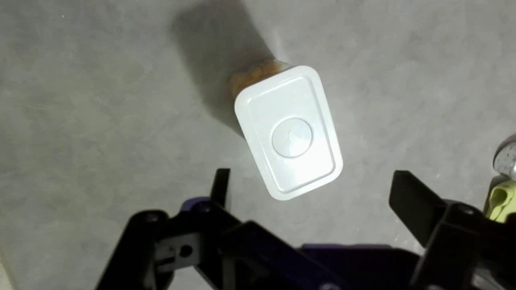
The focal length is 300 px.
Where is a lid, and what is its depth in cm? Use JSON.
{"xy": [282, 110], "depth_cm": 34.7}
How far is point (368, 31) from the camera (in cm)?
49.1
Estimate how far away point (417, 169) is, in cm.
62.3
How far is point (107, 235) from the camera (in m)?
0.55
